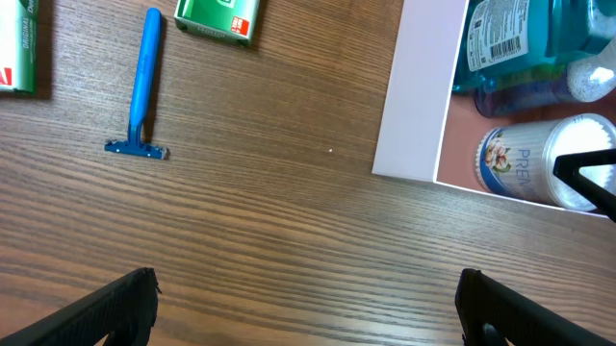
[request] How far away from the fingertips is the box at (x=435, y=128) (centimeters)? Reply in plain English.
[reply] The distance separating the box at (x=435, y=128) from the fingertips is 15.6 cm.
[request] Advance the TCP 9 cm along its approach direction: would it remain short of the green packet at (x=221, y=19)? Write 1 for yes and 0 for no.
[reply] 1
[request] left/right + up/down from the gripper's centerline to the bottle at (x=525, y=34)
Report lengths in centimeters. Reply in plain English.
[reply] To line the gripper up with the bottle at (x=525, y=34), it should move 15.1 cm to the right and 6.5 cm up.
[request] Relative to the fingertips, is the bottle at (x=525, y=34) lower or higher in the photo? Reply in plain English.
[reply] In the photo, the bottle at (x=525, y=34) appears higher than the fingertips.
